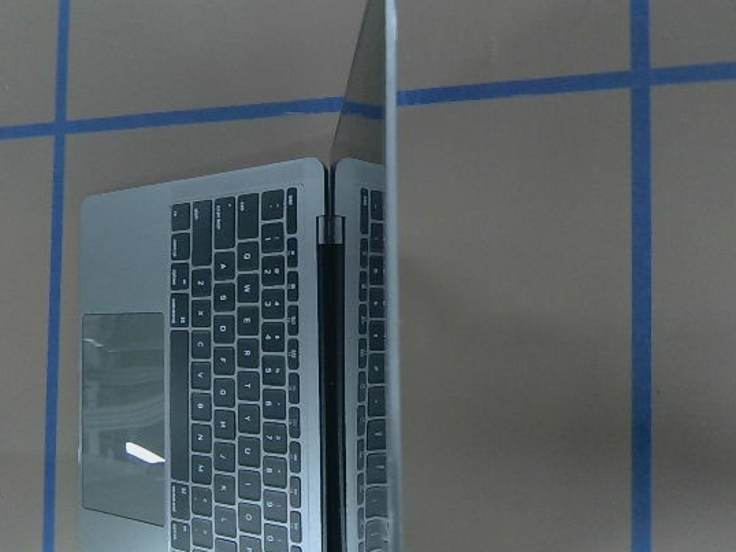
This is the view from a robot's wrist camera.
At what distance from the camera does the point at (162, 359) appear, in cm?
43.3 cm
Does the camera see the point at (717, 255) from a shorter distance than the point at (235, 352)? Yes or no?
yes
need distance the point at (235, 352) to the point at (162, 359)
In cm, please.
5.9 cm
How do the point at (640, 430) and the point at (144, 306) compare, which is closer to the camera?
the point at (640, 430)
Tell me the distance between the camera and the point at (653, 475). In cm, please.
35.3 cm
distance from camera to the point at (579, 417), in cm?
36.5 cm
